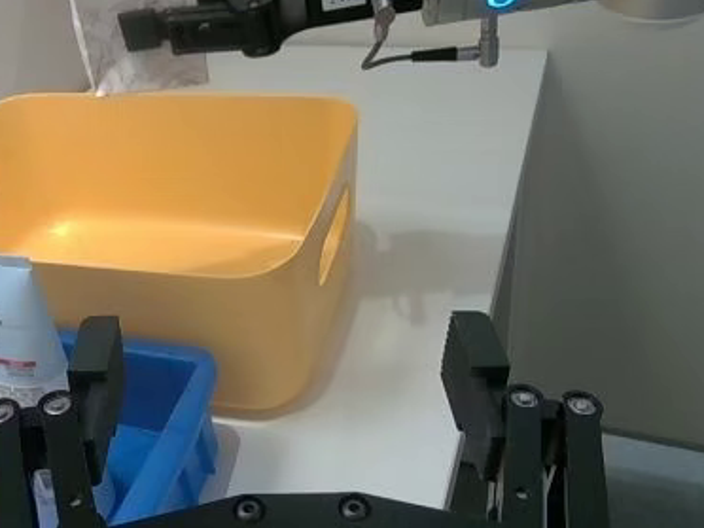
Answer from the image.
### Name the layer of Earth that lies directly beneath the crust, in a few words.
The mantle

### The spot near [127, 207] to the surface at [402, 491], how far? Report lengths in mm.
approximately 313 mm

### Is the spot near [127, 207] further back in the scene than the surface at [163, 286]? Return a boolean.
true

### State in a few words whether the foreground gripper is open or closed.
It is open

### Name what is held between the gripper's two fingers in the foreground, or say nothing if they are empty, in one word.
Nothing

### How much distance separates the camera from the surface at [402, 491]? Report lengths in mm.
approximately 410 mm

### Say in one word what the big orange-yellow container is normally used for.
Storage

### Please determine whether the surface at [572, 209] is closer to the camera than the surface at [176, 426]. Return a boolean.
false

